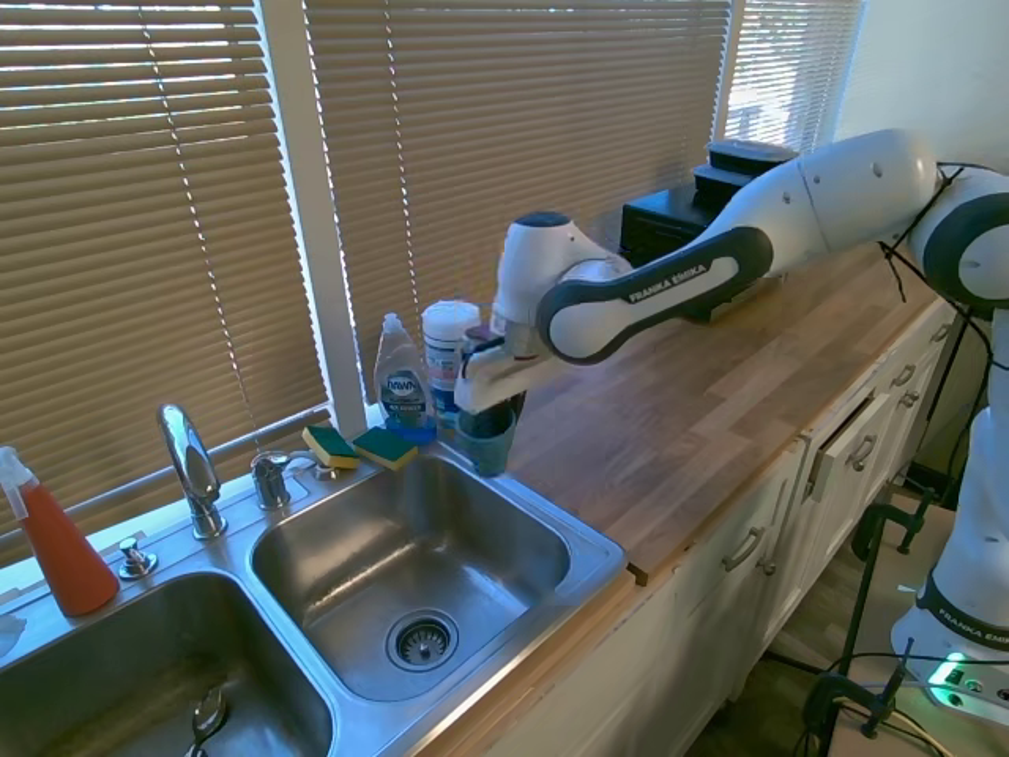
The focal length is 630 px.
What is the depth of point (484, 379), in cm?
83.2
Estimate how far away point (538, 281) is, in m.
0.79
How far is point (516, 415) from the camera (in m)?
0.95
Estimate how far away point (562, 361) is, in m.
0.96
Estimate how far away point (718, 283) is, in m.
0.66
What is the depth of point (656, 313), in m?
0.68
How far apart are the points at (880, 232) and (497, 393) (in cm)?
48.4
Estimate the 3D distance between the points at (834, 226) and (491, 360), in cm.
41.8
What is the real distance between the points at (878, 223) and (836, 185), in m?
0.06
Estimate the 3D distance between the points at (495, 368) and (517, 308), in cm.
8.5
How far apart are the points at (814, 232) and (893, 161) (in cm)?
9.1
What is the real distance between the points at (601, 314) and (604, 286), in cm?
3.1
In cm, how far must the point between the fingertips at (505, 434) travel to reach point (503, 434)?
1.2
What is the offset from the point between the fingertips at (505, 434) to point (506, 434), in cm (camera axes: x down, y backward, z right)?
-0.2, 1.7, 0.2
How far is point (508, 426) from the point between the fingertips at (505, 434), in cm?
2.9
